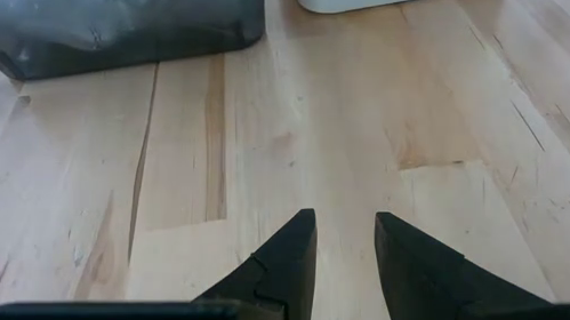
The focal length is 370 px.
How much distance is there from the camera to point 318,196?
0.180m

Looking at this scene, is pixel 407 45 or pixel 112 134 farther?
pixel 407 45

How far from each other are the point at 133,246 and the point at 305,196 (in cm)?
8.2

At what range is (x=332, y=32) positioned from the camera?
26.0cm

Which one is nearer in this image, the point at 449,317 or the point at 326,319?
the point at 449,317

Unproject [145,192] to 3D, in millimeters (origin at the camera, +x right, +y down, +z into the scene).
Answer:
(-70, 16, 191)

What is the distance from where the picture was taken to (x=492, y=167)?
0.180m

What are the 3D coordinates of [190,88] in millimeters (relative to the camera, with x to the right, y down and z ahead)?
(-59, -45, 236)

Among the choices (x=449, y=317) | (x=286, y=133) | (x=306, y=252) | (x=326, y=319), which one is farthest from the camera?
(x=286, y=133)

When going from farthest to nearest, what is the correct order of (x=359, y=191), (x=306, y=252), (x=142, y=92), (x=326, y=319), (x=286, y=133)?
(x=142, y=92)
(x=286, y=133)
(x=359, y=191)
(x=326, y=319)
(x=306, y=252)

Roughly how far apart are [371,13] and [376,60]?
5.4 centimetres

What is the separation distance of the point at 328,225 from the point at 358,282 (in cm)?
2.9

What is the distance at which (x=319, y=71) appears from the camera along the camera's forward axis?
23.6 cm

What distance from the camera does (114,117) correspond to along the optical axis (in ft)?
0.743

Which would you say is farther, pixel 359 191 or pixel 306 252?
pixel 359 191

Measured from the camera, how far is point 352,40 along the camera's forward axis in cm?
25.3

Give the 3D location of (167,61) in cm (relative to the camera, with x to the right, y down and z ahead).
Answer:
(-7.9, -6.7, 25.5)

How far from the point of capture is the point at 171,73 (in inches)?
9.74

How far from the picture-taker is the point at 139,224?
0.591 feet

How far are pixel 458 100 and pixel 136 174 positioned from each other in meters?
0.185

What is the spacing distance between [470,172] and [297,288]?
0.146 metres

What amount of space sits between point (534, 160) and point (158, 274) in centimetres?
18.9

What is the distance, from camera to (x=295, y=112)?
0.708ft
